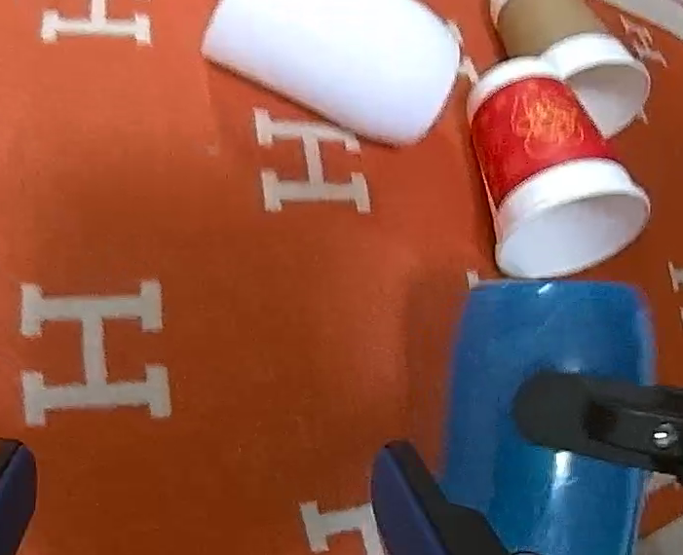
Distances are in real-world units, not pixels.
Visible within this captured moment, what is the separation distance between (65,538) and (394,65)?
20.9 cm

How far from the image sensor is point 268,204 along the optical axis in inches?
9.27

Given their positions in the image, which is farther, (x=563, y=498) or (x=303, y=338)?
(x=303, y=338)

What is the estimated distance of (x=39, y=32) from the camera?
0.217m

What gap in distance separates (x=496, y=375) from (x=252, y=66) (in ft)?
0.490

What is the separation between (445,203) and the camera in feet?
0.916

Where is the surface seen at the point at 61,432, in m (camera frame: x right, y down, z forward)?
(-0.088, 0.050, 0.172)

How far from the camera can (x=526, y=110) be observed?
0.826 feet

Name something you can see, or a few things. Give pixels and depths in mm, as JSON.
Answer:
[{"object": "red cup", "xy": [547, 161], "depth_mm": 236}, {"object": "brown cup", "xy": [563, 34], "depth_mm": 290}, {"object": "white cup", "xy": [329, 43], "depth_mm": 221}]

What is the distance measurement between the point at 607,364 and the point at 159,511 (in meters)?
0.149

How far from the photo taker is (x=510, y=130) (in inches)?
9.98

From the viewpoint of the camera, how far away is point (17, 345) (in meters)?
0.174

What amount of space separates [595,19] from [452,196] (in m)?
0.144

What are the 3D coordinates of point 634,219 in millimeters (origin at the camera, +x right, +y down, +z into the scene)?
(139, -27, 256)

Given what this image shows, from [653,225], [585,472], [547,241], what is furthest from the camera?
[653,225]

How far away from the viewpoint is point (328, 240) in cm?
24.2

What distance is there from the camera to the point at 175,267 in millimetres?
209

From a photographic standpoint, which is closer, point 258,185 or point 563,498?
point 563,498
